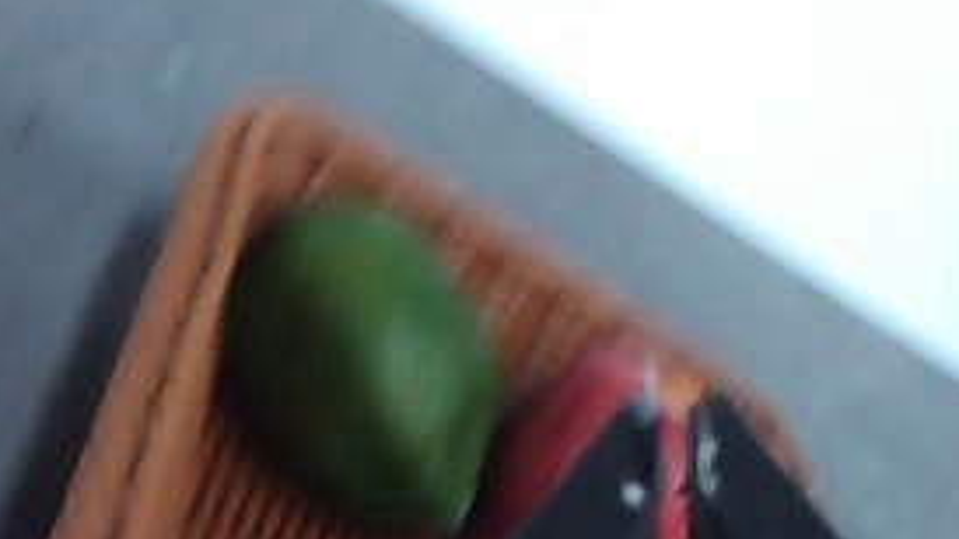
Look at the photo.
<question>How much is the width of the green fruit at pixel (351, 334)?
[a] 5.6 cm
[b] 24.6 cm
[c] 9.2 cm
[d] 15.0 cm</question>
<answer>a</answer>
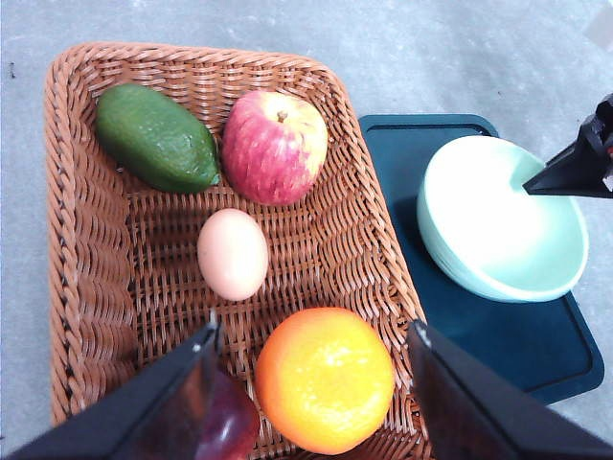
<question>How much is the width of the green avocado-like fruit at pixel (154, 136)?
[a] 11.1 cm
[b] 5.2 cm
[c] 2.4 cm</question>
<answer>b</answer>
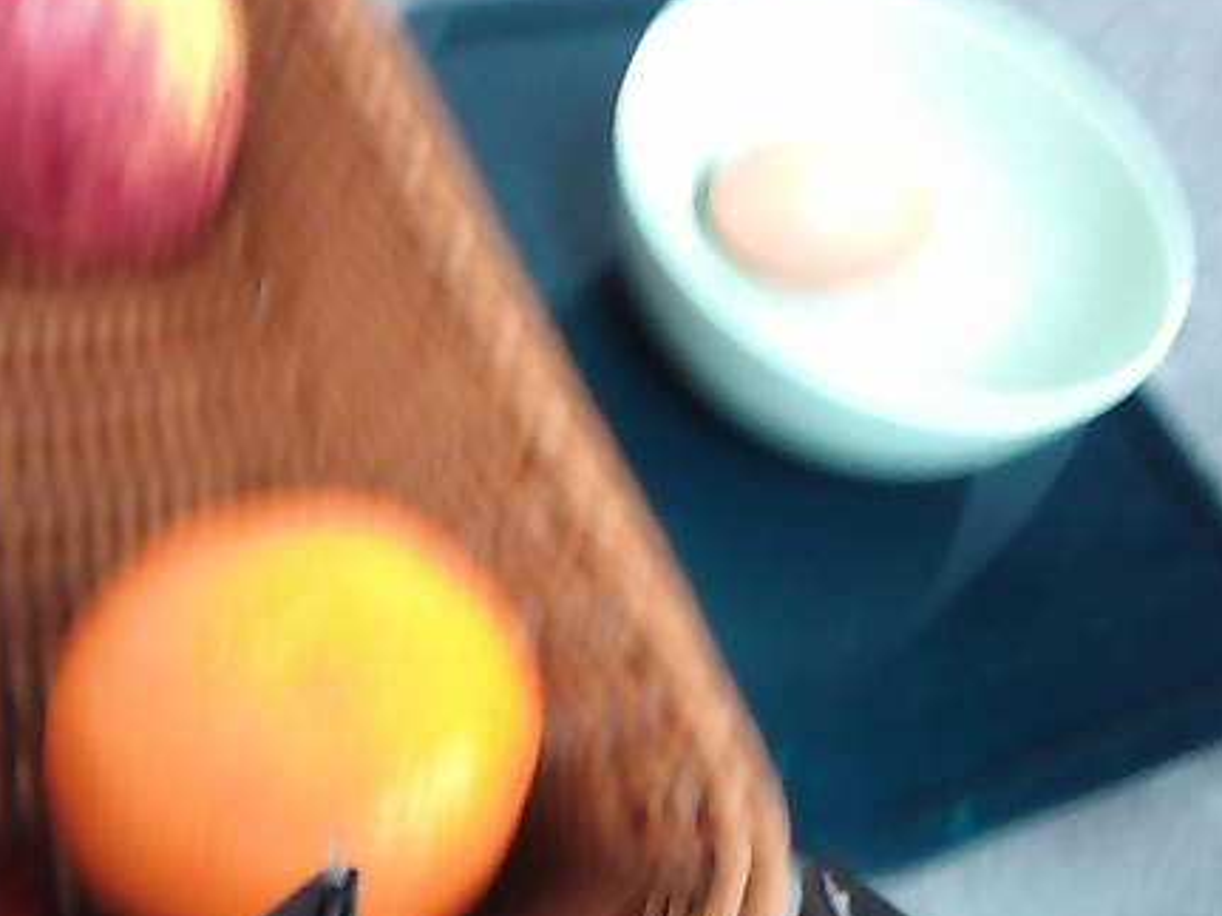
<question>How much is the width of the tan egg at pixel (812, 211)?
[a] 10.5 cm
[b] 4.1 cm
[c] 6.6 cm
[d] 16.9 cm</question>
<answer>b</answer>
